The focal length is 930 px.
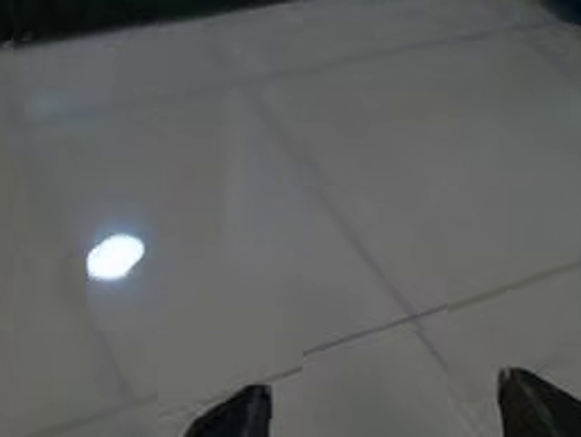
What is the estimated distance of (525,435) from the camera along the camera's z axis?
0.100m

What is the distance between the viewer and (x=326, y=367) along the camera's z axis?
1.041 metres

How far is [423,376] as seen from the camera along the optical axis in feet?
3.419

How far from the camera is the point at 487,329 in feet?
3.627

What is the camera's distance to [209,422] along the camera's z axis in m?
0.107

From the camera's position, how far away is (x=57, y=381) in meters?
1.005

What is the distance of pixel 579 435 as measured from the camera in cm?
9.0

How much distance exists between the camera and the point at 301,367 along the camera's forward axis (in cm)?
103.8
